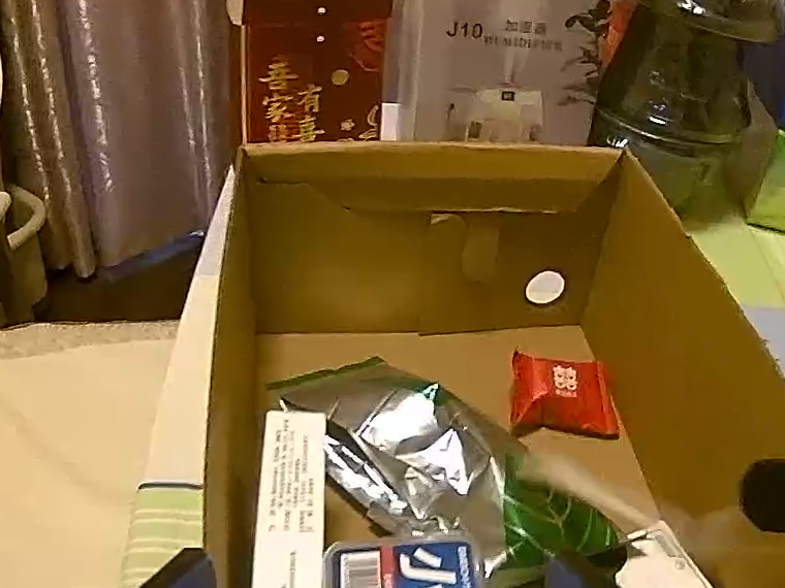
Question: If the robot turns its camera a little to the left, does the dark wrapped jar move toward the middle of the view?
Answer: No

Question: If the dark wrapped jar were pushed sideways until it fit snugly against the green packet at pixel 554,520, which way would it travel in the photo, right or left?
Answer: Left

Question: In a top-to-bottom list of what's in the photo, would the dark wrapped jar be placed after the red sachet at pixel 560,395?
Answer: No

